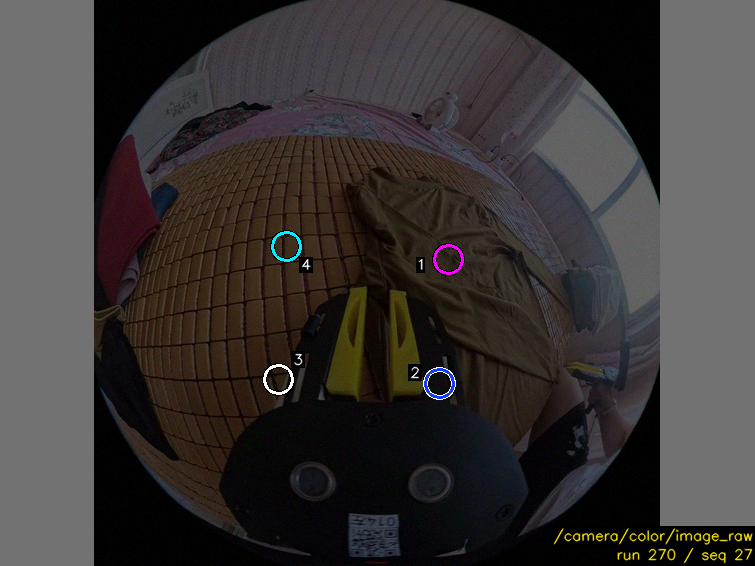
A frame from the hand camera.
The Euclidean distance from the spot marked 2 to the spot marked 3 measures 5.0 inches.
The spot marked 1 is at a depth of 9.0 inches.
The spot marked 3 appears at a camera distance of 4.5 inches.
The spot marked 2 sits 2.4 inches from the camera.
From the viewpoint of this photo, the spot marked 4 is 6.5 inches away.
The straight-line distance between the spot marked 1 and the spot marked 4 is 8.4 inches.
